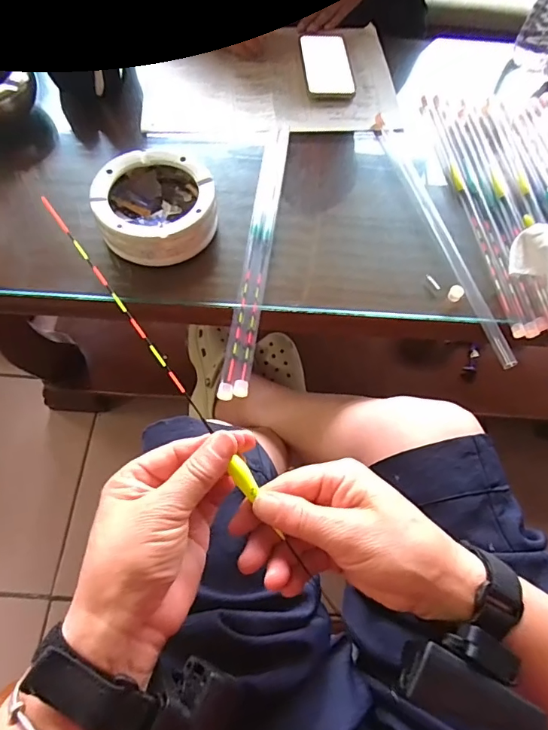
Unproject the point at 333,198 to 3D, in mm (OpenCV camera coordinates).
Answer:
(81, -225, 617)

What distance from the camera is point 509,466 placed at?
1.011 meters

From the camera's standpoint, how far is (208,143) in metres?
0.642

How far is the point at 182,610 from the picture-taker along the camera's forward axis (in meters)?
0.266

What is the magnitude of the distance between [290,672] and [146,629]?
14.5cm

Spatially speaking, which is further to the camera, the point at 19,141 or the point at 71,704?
the point at 19,141

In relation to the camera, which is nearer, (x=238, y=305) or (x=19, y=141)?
(x=238, y=305)

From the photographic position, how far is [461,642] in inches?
9.82

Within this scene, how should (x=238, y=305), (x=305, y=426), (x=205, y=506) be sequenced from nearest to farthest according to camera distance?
1. (x=205, y=506)
2. (x=238, y=305)
3. (x=305, y=426)

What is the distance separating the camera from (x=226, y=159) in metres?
0.629

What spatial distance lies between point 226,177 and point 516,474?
0.862m

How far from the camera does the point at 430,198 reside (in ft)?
2.009

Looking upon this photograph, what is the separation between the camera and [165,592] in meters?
0.250

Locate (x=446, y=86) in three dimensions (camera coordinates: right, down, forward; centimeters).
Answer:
(32.9, -52.9, 86.9)

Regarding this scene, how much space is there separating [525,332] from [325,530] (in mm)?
382

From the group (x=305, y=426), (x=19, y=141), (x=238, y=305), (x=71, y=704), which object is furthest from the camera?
(x=19, y=141)

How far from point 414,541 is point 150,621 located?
0.503 feet

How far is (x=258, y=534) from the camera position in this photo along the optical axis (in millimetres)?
285

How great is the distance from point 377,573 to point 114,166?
0.521 meters

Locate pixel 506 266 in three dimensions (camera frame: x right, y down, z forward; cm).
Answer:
(28.3, -12.1, 55.8)

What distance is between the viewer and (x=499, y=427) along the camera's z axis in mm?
1015

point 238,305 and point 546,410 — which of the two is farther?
point 546,410

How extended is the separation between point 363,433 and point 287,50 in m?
0.638
